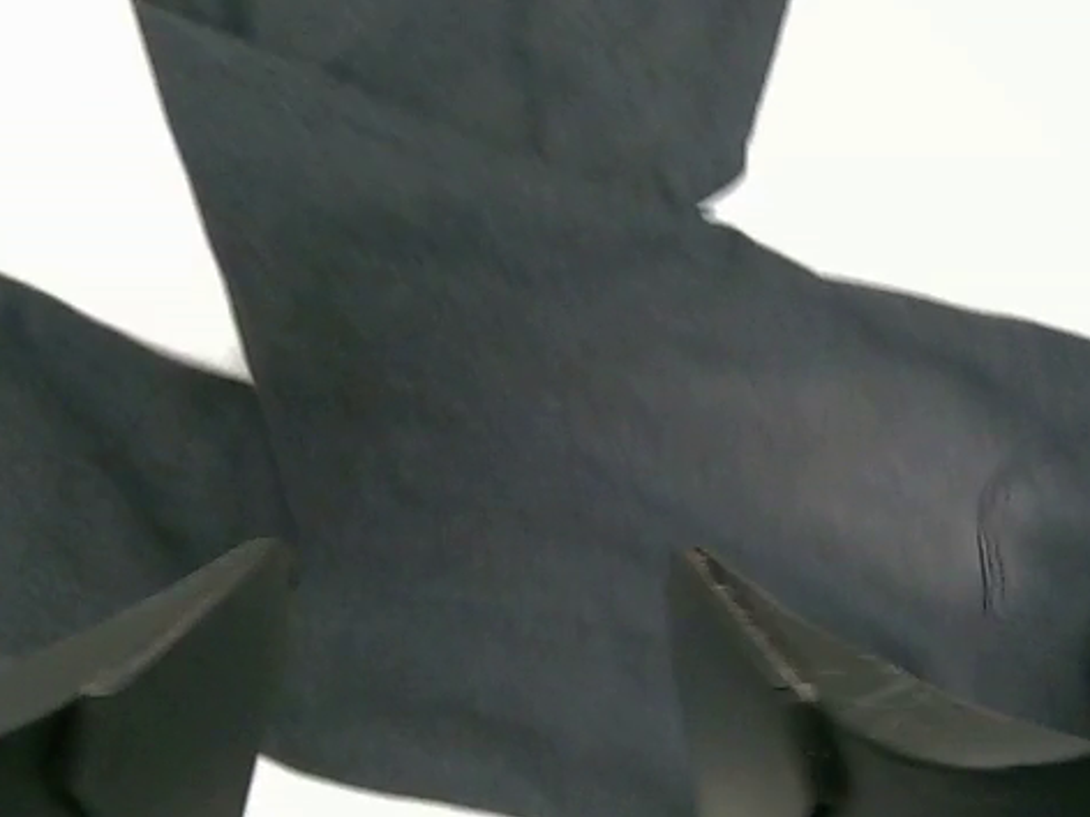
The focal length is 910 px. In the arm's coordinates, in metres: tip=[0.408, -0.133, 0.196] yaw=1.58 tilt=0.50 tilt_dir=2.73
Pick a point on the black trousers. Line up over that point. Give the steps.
Black trousers: at (460, 116)
Going straight down, the gripper lands at: (380, 293)
Error right in the picture ≈ 0.030 m
Error up in the picture ≈ 0.057 m
Picture right, in the arm's axes = (cos(yaw), sin(yaw)) = (cos(1.58), sin(1.58)) = (-0.009, 1.000)
Picture up, in the arm's axes = (-sin(yaw), cos(yaw)) = (-1.000, -0.009)
Move = error right · picture right + error up · picture up = 0.030 · (-0.009, 1.000) + 0.057 · (-1.000, -0.009) = (-0.057, 0.029) m
New position = tip + move = (0.408, -0.133) + (-0.057, 0.029) = (0.351, -0.104) m
Distance to move = √((-0.057)² + 0.029²) = 0.064 m
Lined up before the move (within 0.02 m)? 0.064 ≥ 0.02, so no
